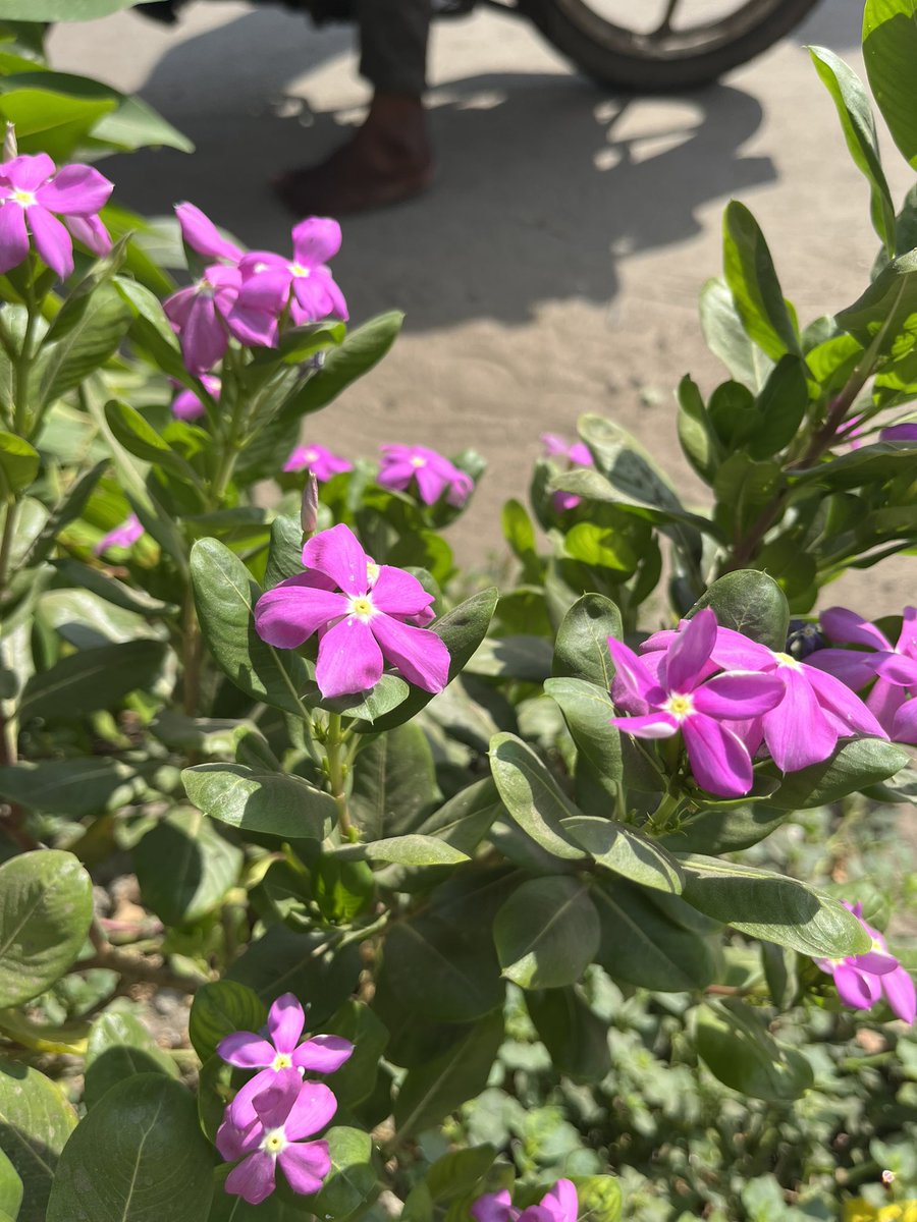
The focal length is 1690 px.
- the flower petal at <295, 611> distance to camera: 36.3 centimetres
- measured depth of the purple periwinkle flower at <355, 618>: 36.6 centimetres
- depth at point <377, 875>: 44.4 centimetres
- point <66, 906> camera depth: 41.5 centimetres
- range to the glossy green leaf at <771, 906>: 37.6 centimetres
